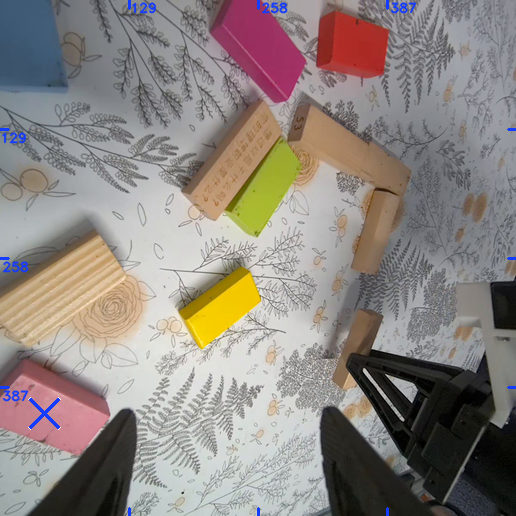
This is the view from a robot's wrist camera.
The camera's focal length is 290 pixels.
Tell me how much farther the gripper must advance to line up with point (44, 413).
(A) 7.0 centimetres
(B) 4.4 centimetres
(B)
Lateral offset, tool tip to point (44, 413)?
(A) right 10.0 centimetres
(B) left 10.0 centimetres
(B)
